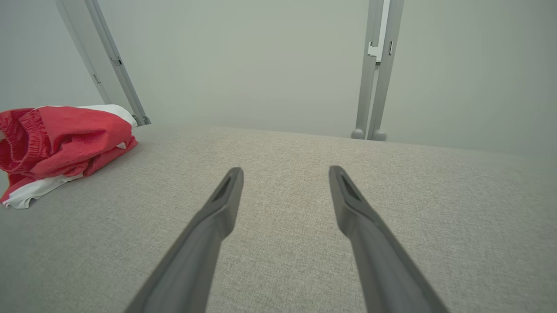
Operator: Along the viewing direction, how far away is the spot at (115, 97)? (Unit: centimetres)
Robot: It's about 93.5 cm away.
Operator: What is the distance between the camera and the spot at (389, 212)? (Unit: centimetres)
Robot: Looks like 25.5 cm.
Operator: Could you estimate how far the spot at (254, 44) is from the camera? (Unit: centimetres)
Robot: 69.3 cm, roughly.
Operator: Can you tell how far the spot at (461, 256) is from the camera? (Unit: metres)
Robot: 0.204 m.
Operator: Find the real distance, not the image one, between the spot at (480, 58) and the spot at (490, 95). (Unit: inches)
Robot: Roughly 4.2 in.
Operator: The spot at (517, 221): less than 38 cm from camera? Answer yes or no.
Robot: yes
